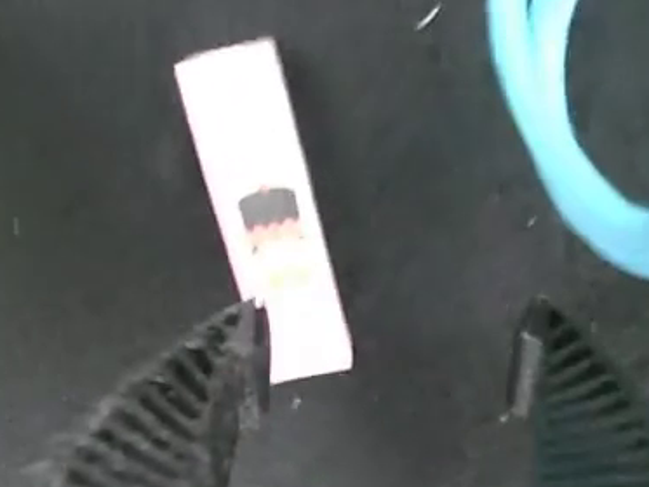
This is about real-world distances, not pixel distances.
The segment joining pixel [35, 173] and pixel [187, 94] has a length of 4 cm.
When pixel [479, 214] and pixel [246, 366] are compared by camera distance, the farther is pixel [479, 214].
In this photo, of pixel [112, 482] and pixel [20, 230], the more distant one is pixel [20, 230].
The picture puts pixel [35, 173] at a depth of 15 cm.
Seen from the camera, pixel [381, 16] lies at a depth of 14 cm.
